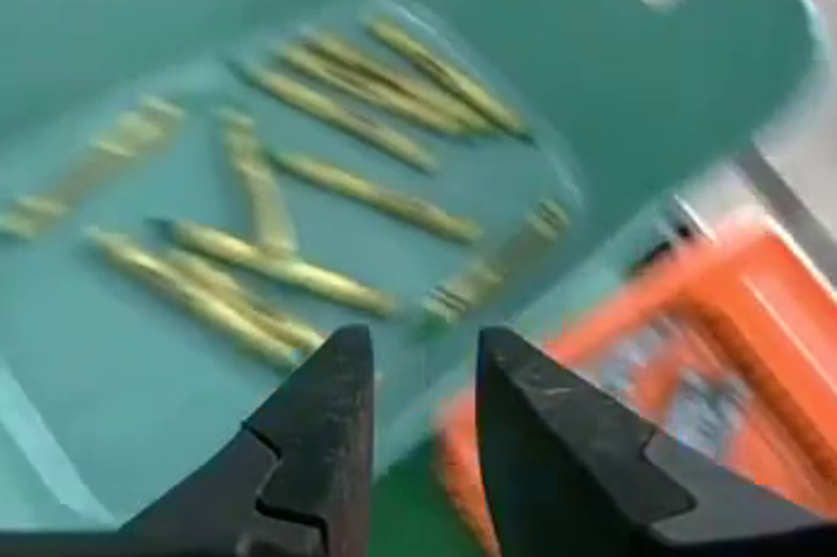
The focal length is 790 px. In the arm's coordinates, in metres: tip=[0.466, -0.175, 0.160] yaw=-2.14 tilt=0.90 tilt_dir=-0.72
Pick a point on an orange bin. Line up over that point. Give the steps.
Orange bin: pixel (732, 348)
Spot straight below the gripper: (306, 550)
Offset right in the image ≈ 0.162 m
Offset up in the image ≈ 0.077 m
Image right, in the arm's axes = (cos(yaw), sin(yaw)) = (cos(-2.14), sin(-2.14)) = (-0.539, -0.842)
Image up, in the arm's axes = (-sin(yaw), cos(yaw)) = (0.842, -0.539)
Move = offset right × image right + offset up × image up = 0.162 × (-0.539, -0.842) + 0.077 × (0.842, -0.539) = (-0.022, -0.178) m
New position = tip + move = (0.466, -0.175) + (-0.022, -0.178) = (0.444, -0.353) m
Length of the move = √((-0.022)² + (-0.178)²) = 0.179 m
Lined up already (within 0.02 m)? 0.179 ≥ 0.02, so no
